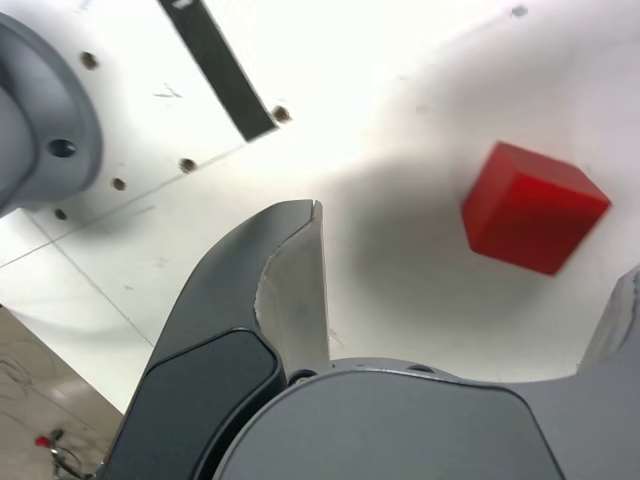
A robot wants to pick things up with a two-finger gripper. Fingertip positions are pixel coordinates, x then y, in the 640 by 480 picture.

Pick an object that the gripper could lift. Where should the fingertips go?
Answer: [[420, 198], [574, 257]]

